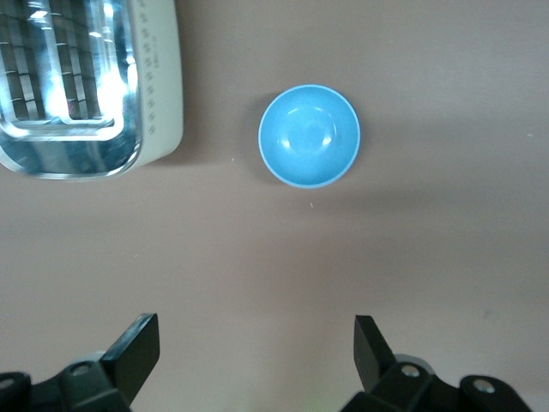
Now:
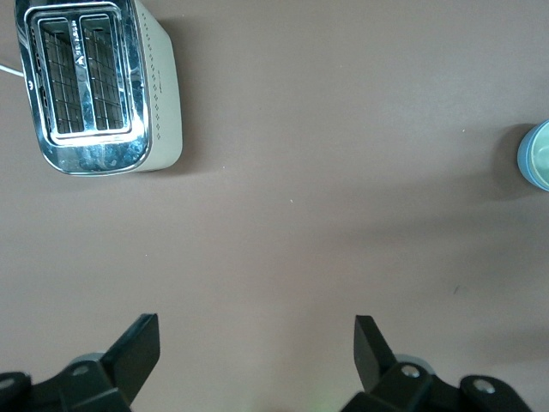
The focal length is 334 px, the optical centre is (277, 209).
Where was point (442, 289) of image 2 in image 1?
[470, 312]
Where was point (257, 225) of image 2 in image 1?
[269, 230]
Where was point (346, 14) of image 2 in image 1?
out of view
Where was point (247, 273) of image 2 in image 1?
[253, 282]
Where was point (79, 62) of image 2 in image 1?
[39, 19]
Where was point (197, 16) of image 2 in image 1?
out of view
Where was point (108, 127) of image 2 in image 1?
[84, 113]
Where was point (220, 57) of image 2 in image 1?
[235, 17]
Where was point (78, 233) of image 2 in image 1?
[55, 225]
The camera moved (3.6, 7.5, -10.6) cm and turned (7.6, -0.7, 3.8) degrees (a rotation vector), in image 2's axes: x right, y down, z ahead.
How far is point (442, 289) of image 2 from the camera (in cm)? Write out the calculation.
Match in image 1: (470, 312)
Lens distortion: small
Without the rotation = (470, 312) rotated by (-7.6, 0.7, -3.8) degrees = (494, 350)
Parallax in y = 350 - 289 = 61 px
Pixels from centre = 350 - 209 = 141 px
Depth = (focal length * move down - pixels from centre * move ahead) / parallax = (334 * 7.5 - 141 * (-10.6)) / 61 = (2505 - (-1494.6)) / 61 = 3999.6 / 61 = 65.6 cm
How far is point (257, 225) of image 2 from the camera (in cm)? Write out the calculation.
Match in image 1: (269, 230)
Lens distortion: small
Without the rotation = (269, 230) rotated by (-7.6, 0.7, -3.8) degrees = (276, 275)
Parallax in y = 275 - 225 = 50 px
Pixels from centre = 275 - 209 = 66 px
Depth = (focal length * move down - pixels from centre * move ahead) / parallax = (334 * 7.5 - 66 * (-10.6)) / 50 = (2505 - (-699.6)) / 50 = 3204.6 / 50 = 64.1 cm
